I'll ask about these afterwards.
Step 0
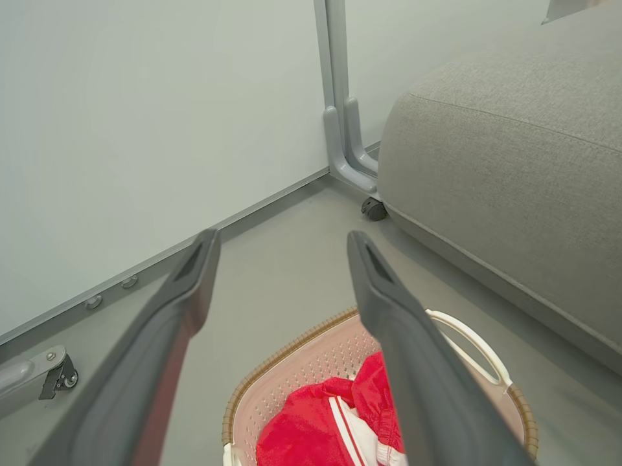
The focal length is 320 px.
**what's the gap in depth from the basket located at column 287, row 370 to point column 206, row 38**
Just about 11.4 centimeters.

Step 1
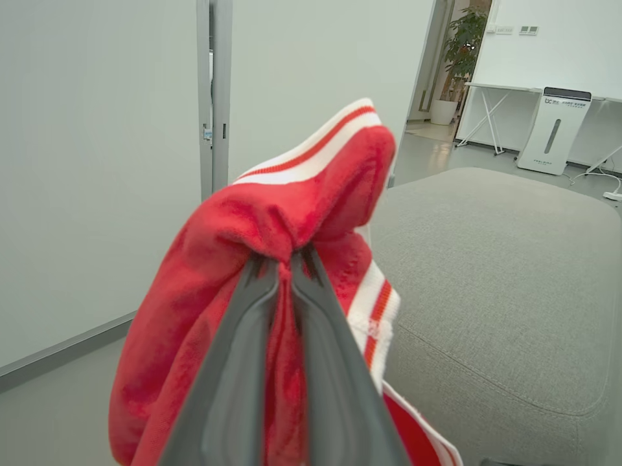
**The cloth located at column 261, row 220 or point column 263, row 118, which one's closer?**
It's the cloth located at column 261, row 220.

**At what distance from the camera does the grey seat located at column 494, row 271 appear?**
Close to 52.5 centimeters.

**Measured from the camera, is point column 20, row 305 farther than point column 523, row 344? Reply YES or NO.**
YES

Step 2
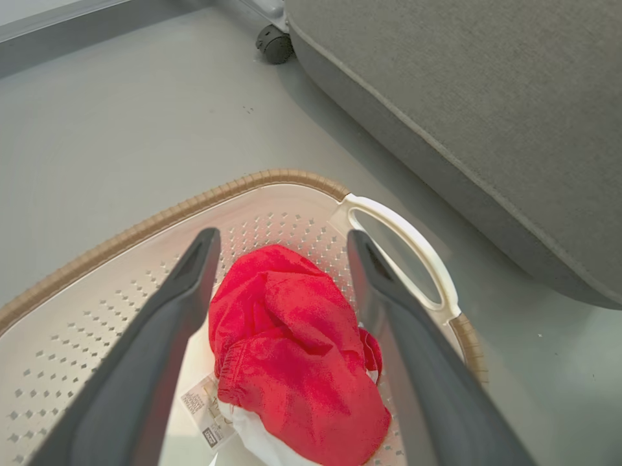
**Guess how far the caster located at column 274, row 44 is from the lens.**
Its depth is about 50.8 centimeters.

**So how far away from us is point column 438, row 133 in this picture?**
34.8 centimeters.

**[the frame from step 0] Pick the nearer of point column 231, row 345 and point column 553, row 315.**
Point column 553, row 315 is closer.

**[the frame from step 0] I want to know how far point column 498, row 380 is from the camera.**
36.2 centimeters or so.

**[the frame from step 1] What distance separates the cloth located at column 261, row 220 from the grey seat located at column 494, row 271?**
They're about 53.2 centimeters apart.

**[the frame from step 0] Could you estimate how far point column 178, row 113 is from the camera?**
It's roughly 56.4 centimeters from the lens.

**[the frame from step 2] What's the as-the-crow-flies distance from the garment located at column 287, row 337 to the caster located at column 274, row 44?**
They're about 46.5 centimeters apart.

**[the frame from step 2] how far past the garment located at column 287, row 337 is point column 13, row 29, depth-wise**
My estimate is 8.4 centimeters.

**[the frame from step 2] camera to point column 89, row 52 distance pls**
It's roughly 45.7 centimeters from the lens.

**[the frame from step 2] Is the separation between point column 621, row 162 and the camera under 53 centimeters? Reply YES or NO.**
YES

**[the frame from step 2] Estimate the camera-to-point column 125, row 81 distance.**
It's roughly 44.7 centimeters from the lens.

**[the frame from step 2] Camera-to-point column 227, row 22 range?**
About 55.5 centimeters.

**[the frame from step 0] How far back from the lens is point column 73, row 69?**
Approximately 43.6 centimeters.

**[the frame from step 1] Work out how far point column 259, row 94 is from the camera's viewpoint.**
The depth is 76.5 centimeters.

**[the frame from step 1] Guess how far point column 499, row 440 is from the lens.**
The camera is 36.4 centimeters from point column 499, row 440.

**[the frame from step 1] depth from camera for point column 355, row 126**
I'd estimate 9.7 centimeters.

